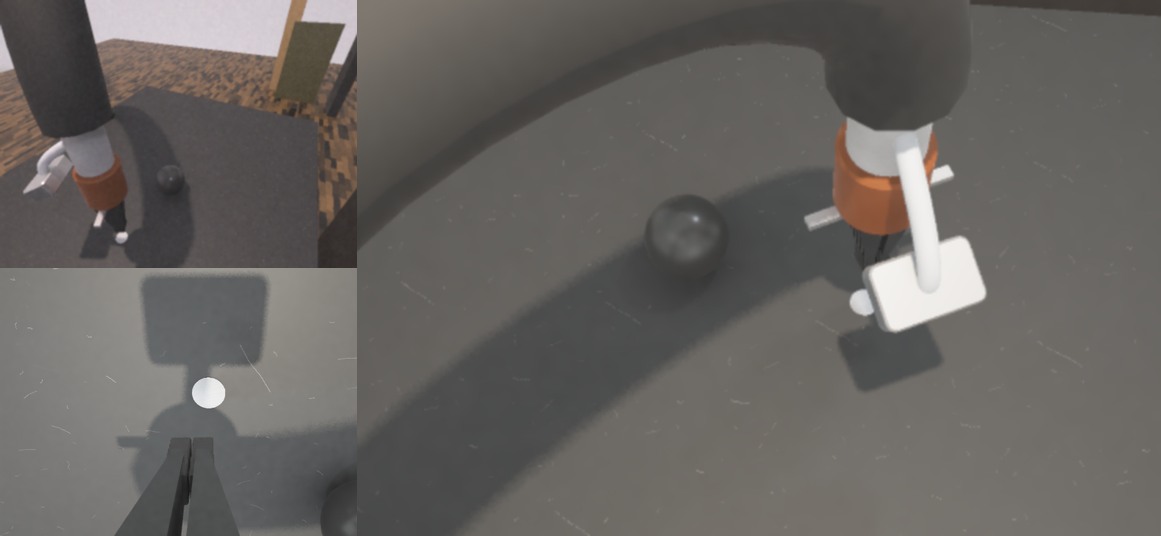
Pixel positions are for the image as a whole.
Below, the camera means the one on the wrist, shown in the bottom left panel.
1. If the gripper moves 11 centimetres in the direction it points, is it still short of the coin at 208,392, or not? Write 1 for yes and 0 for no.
0
